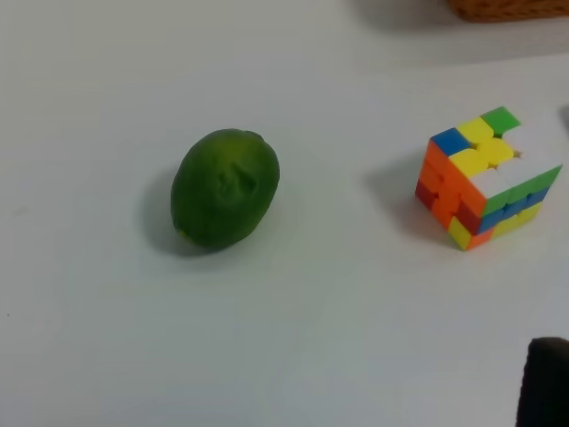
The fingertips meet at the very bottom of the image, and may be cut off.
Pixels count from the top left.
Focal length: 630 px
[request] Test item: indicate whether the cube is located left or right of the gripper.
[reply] Right.
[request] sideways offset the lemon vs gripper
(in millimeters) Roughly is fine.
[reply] Left by 7 mm.
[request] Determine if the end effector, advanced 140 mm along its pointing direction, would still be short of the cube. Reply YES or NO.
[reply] YES.
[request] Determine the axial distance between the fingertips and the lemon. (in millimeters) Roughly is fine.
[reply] 206 mm.
